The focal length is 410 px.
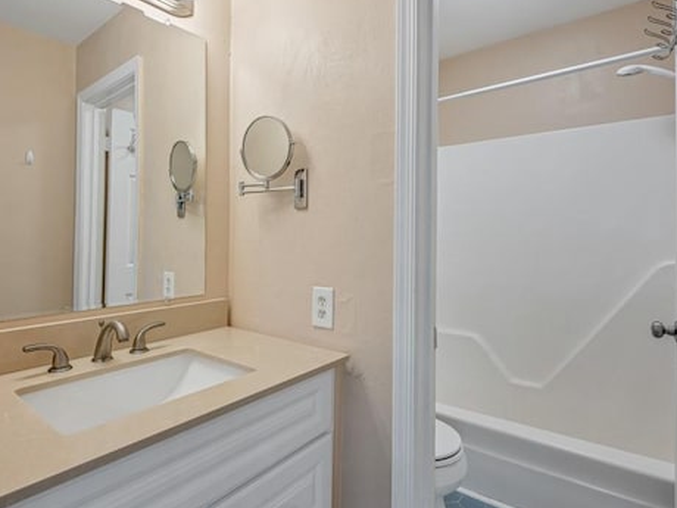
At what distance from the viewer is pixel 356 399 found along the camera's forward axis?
1.18m

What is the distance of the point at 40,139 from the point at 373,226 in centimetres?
91

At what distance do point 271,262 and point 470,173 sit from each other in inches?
63.4

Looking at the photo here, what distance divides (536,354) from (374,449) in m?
1.51

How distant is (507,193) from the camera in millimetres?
2371

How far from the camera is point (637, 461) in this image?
166 cm

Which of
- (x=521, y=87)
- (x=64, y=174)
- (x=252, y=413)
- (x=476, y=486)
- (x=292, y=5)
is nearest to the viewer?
(x=252, y=413)

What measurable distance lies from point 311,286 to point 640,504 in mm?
1488

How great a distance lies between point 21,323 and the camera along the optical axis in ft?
3.20

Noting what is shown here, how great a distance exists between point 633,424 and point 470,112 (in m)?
1.91

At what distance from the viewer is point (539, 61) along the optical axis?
242 cm

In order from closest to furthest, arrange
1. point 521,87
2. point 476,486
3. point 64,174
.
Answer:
point 64,174 → point 476,486 → point 521,87

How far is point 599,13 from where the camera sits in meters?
2.23

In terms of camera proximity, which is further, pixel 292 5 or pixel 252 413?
pixel 292 5

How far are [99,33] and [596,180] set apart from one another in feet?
7.36

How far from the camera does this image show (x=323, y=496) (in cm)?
106

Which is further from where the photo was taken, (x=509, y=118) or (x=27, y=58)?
(x=509, y=118)

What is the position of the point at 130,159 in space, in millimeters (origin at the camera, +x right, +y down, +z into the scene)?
(-635, -287, 1206)

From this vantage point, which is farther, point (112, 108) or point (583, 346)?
point (583, 346)

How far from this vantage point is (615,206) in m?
2.10

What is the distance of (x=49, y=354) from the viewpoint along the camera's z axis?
1012mm

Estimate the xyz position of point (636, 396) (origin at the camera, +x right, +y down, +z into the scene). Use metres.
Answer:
(1.43, 0.69, 2.06)

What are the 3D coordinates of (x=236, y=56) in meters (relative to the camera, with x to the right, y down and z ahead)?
(-0.37, -0.71, 1.44)
